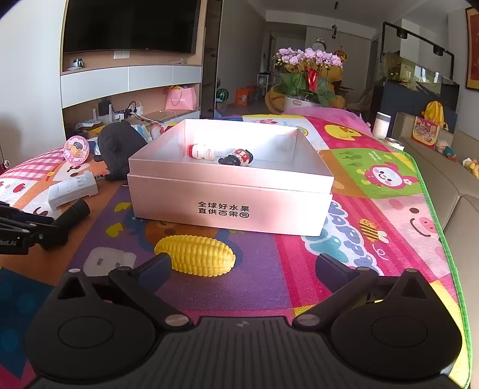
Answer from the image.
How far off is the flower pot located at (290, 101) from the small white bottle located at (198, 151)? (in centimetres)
Roughly 100 centimetres.

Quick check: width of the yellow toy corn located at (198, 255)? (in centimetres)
Roughly 3 centimetres.

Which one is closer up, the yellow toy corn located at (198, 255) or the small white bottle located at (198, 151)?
The yellow toy corn.

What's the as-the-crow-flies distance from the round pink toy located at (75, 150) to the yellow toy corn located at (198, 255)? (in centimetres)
Roughly 35 centimetres.

